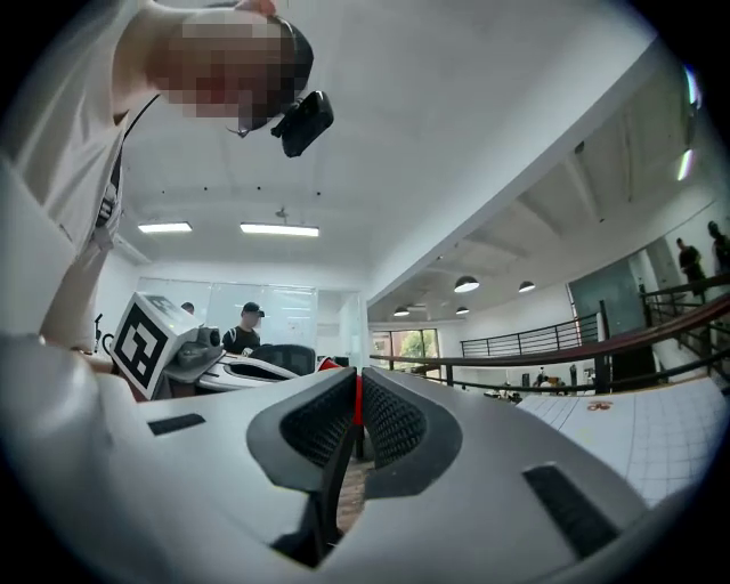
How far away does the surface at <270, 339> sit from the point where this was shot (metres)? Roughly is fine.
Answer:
approximately 3.0 m
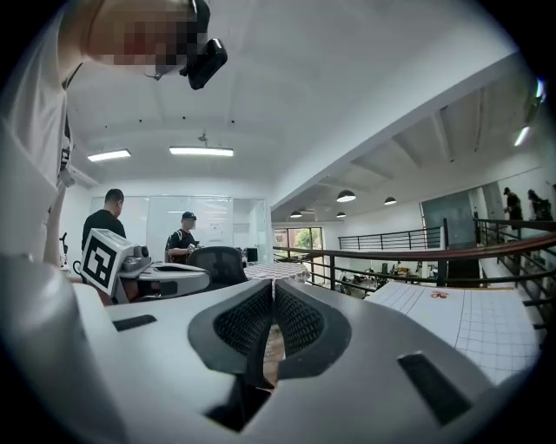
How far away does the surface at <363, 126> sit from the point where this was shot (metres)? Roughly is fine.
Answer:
approximately 1.1 m
